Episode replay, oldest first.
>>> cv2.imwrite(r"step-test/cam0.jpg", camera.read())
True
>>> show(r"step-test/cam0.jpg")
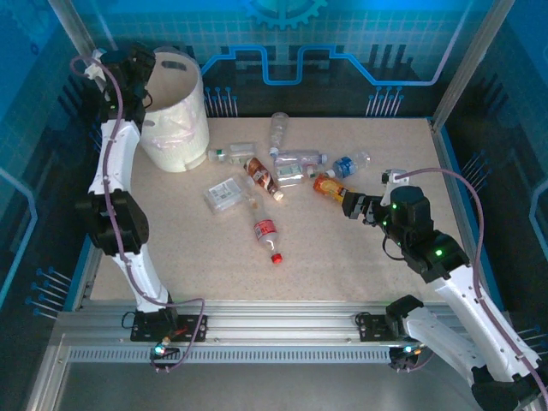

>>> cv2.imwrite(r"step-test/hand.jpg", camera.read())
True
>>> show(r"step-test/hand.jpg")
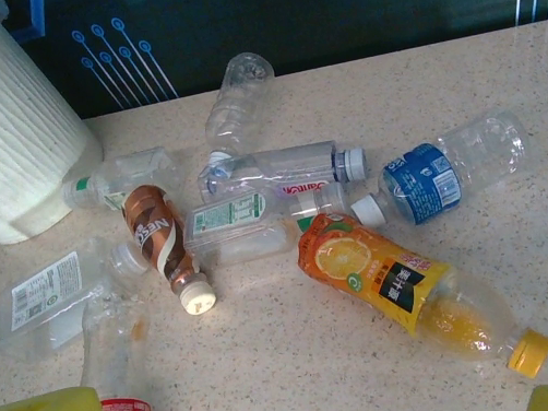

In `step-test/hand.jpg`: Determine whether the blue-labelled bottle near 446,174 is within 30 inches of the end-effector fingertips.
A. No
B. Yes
B
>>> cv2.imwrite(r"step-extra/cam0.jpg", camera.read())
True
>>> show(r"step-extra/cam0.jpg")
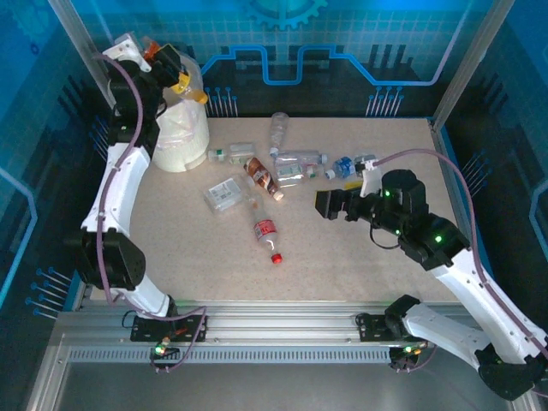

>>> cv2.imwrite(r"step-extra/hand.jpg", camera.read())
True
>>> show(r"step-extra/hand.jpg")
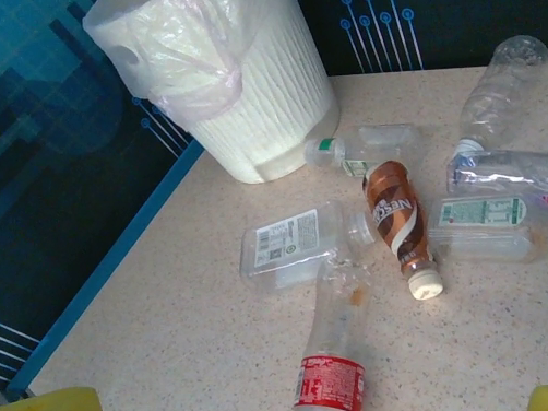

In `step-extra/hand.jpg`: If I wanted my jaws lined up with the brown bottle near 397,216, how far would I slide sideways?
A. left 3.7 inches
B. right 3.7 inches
B
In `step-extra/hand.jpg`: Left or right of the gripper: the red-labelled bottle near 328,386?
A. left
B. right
B
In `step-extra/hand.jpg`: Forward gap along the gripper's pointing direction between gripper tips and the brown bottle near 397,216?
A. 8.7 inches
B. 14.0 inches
B
